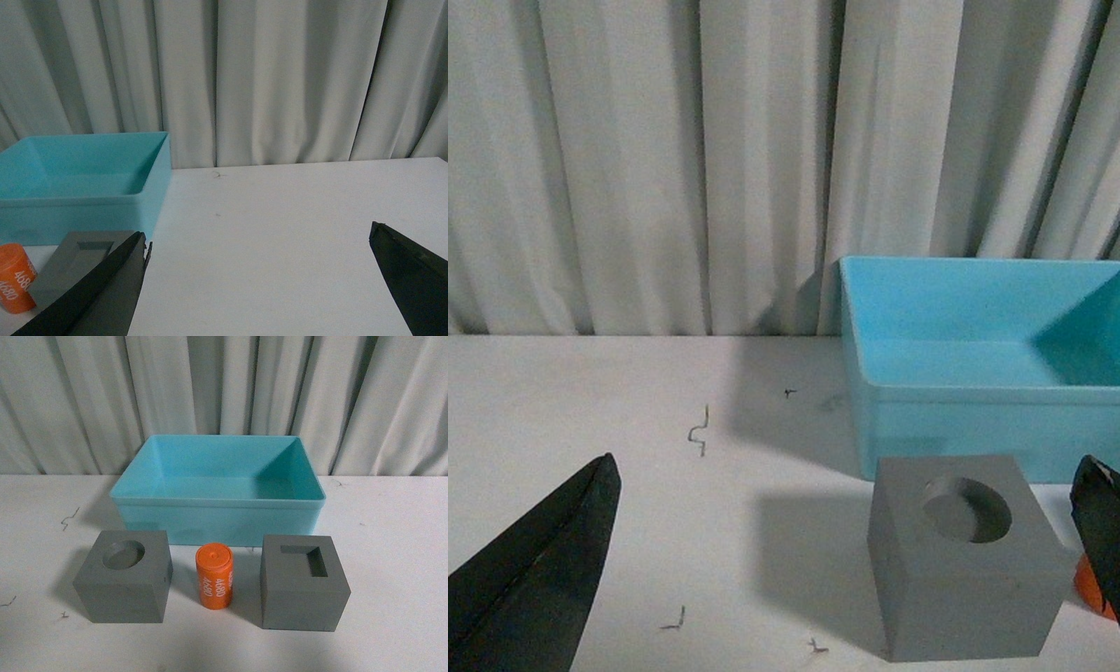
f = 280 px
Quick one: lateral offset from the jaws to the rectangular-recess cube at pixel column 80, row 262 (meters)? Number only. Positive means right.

-0.187

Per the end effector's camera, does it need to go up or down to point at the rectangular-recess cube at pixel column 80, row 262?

down

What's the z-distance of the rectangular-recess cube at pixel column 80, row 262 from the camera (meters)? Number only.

0.343

